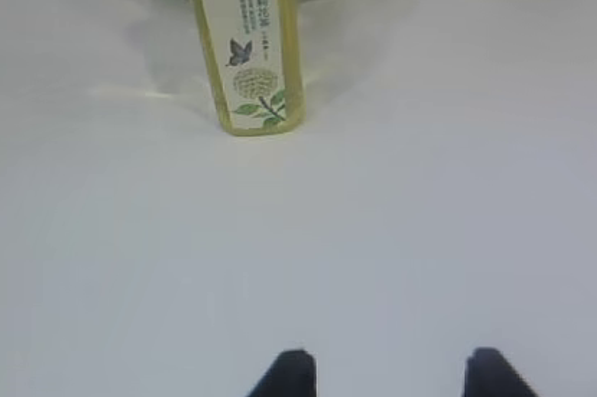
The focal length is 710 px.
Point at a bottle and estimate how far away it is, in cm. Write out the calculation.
Location: (248, 28)
Endpoints: (195, 17), (297, 4)
Size in the image = √((297 - 195)² + (17 - 4)²) = 103 px
Actual size ≈ 6.0 cm
Depth = focal length · actual size / size in the image = 710 · 6.0 / 103 = 41.4 cm
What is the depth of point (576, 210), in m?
0.454
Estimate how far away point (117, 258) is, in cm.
42.6
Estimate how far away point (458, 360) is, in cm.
38.6
